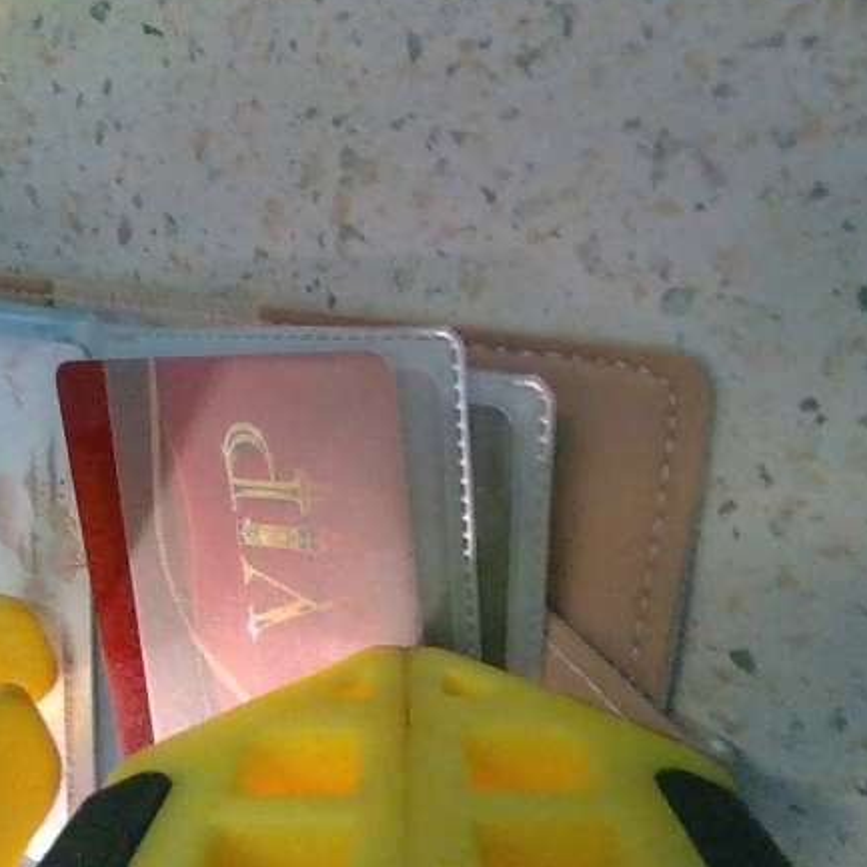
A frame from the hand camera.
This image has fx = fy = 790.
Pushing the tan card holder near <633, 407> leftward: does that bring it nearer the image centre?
yes
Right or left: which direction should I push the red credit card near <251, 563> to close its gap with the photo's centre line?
right
